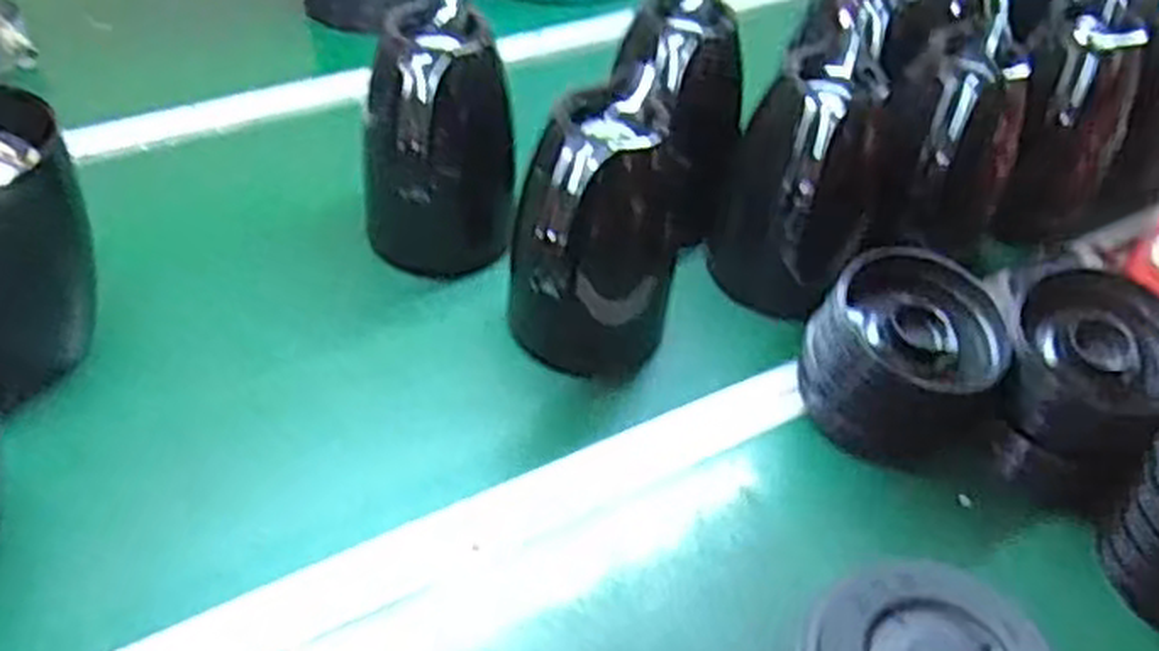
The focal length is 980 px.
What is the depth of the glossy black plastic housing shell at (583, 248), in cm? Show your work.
Opposite edges: (623, 79), (573, 375)
Physical span ≈ 22.0 cm
Span in the image = √((623 - 573)² + (375 - 79)²) = 300 px
Distance from the camera = focal length · physical span / span in the image = 980 · 22.0 / 300 = 71.9 cm
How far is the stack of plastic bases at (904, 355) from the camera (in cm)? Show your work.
Opposite edges: (902, 247), (902, 463)
Physical span ≈ 15.8 cm
Span in the image = 463 - 247 = 216 px
Distance from the camera = focal length · physical span / span in the image = 980 · 15.8 / 216 = 71.7 cm
